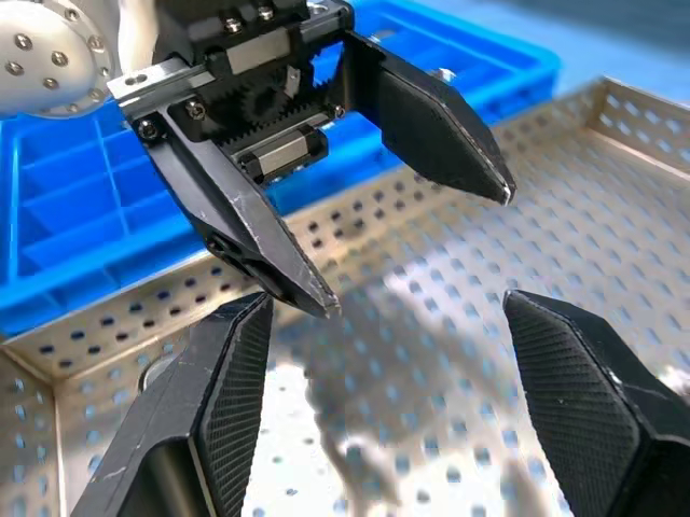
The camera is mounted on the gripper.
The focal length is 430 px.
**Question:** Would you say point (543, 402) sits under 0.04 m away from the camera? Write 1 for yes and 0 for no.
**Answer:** 0

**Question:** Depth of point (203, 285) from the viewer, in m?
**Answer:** About 0.235 m

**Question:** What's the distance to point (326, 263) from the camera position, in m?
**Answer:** About 0.258 m

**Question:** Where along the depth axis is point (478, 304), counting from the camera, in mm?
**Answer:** About 229 mm

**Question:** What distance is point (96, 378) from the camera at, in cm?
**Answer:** About 22.2 cm

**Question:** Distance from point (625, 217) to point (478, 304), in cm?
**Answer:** About 11.6 cm

